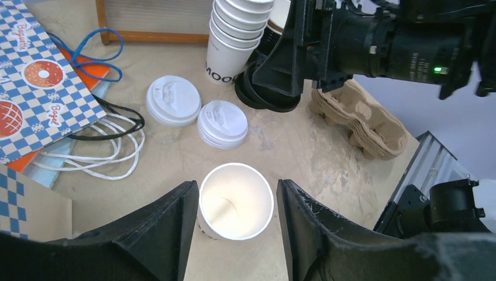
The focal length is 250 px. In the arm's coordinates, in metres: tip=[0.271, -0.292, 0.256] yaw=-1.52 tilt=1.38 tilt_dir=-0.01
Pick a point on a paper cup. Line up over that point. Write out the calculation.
Paper cup: at (238, 33)
Spot straight below the gripper: (189, 246)
Offset right in the image ≈ 0.019 m
Offset up in the image ≈ 0.284 m
Image right, in the arm's axes = (cos(yaw), sin(yaw)) = (cos(-1.52), sin(-1.52)) = (0.051, -0.999)
Image up, in the arm's axes = (-sin(yaw), cos(yaw)) = (0.999, 0.051)
Move = offset right · image right + offset up · image up = 0.019 · (0.051, -0.999) + 0.284 · (0.999, 0.051) = (0.285, -0.004) m
Goal = tip + move = (0.271, -0.292) + (0.285, -0.004) = (0.556, -0.296) m
Length of the move = √(0.285² + (-0.004)²) = 0.285 m
Lined up before moving (within 0.02 m)? 0.285 ≥ 0.02, so no
